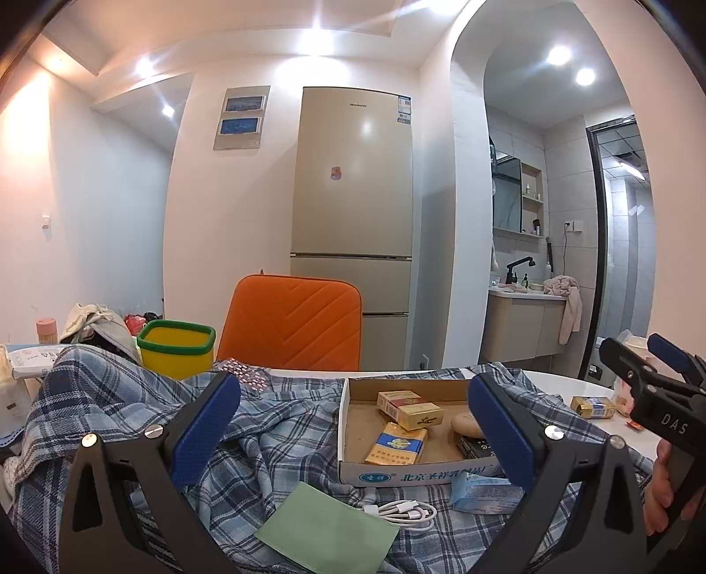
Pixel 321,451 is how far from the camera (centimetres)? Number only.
27.3
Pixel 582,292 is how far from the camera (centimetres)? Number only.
145.9
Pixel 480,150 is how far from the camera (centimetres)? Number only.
120.4
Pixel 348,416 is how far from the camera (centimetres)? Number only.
35.9
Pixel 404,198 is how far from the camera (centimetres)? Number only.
112.2
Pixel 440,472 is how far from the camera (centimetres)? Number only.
22.3
